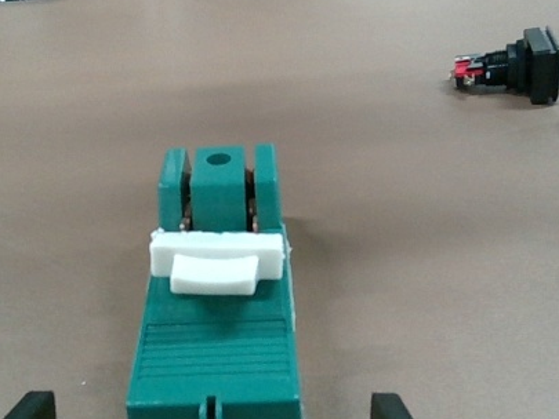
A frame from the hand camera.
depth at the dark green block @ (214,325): 14.5 centimetres
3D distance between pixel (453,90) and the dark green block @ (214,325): 27.6 centimetres
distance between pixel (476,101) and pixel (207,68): 19.7 centimetres
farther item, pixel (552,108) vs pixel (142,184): pixel (552,108)
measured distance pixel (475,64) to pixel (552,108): 5.4 centimetres
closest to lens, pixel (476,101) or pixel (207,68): pixel (476,101)
